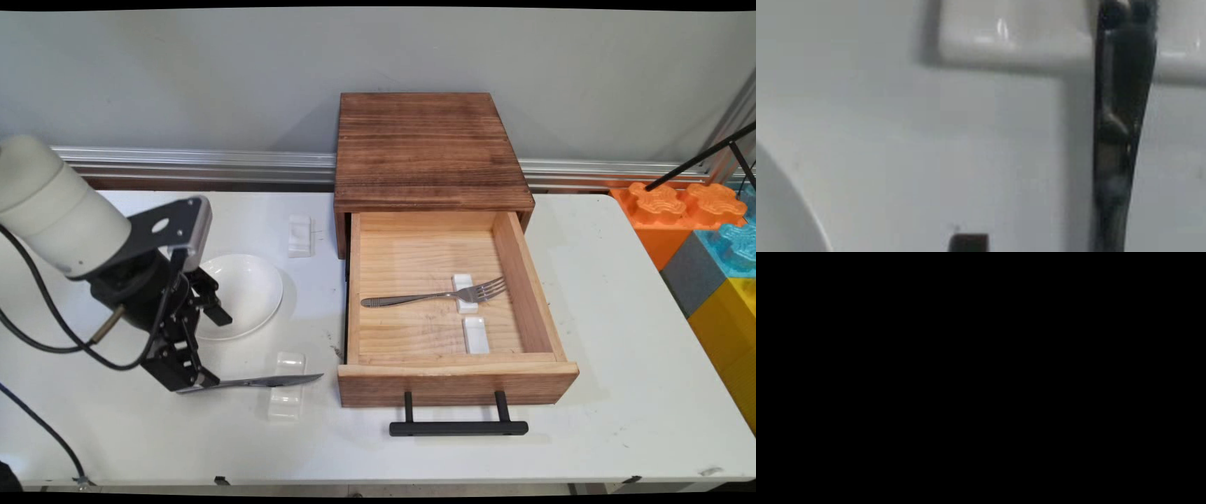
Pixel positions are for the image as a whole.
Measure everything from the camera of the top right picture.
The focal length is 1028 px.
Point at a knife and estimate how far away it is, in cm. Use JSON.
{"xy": [1123, 29], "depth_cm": 28.5}
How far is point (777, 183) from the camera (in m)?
0.276
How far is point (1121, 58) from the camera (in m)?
0.287
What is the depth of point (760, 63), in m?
0.297
